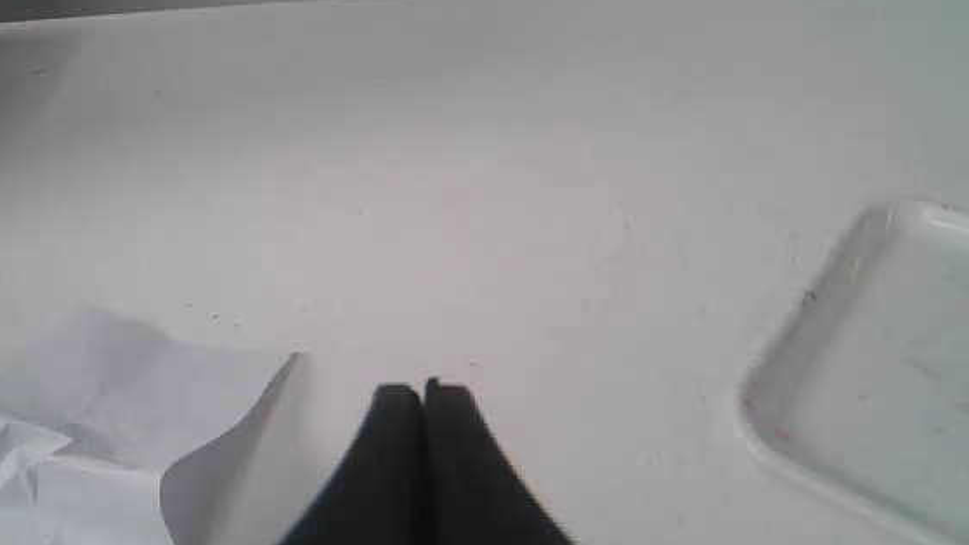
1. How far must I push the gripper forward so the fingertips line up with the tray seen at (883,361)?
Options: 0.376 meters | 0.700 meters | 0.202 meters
0.202 meters
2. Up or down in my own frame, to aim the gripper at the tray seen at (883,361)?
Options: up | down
down
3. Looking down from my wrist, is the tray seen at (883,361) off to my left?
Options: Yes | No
No
